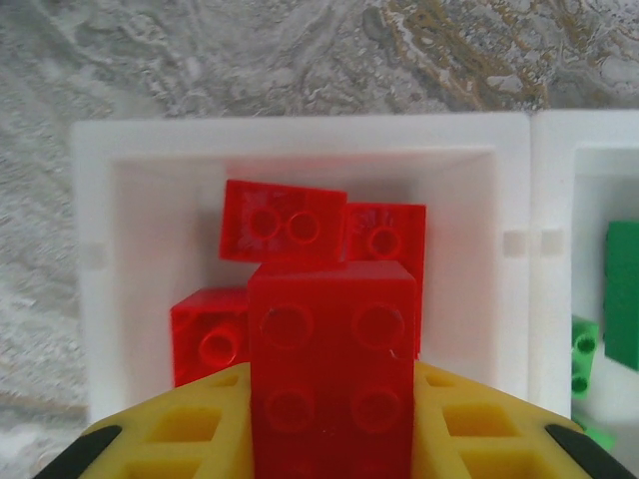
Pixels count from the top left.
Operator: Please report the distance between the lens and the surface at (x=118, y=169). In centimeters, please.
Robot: 10.6 centimeters
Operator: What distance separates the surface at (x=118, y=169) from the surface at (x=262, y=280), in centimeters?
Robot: 6.4 centimeters
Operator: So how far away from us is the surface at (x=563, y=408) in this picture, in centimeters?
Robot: 10.7 centimeters
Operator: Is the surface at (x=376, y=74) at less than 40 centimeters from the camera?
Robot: yep
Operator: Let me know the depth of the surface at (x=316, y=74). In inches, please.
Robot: 7.0 inches
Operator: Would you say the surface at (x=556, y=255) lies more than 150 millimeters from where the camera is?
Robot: nope
